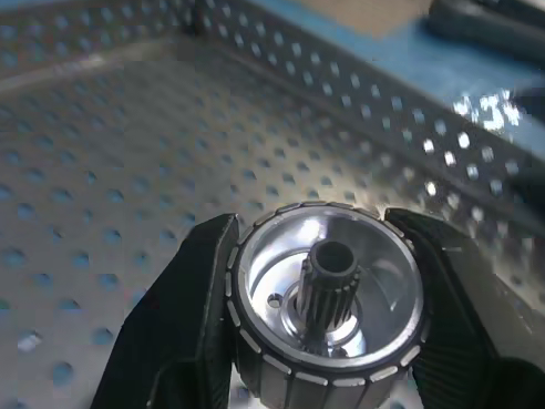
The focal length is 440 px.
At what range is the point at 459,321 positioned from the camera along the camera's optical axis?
0.224 feet

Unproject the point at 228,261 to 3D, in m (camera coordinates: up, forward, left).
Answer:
(-0.011, 0.086, 0.009)

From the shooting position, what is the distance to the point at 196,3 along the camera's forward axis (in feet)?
0.990

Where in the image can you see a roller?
[326,306]

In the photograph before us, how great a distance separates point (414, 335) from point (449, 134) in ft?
0.682

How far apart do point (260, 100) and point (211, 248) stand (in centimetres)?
19.6

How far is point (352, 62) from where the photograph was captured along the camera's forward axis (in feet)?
0.875

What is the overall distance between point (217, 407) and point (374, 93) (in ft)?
0.772

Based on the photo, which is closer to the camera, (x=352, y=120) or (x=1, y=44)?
(x=1, y=44)

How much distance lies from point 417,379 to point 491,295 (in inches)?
1.04

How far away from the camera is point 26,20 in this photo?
0.206m

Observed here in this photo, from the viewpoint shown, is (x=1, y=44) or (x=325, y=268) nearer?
(x=325, y=268)

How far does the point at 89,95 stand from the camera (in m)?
0.217

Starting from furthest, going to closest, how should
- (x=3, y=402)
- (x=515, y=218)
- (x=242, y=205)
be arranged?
(x=515, y=218)
(x=242, y=205)
(x=3, y=402)

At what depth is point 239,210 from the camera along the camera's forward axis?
18.9cm

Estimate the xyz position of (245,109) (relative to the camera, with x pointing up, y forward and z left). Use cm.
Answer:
(5.6, 25.3, 1.6)

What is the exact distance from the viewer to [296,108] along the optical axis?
0.271 m

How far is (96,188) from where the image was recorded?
0.174 meters
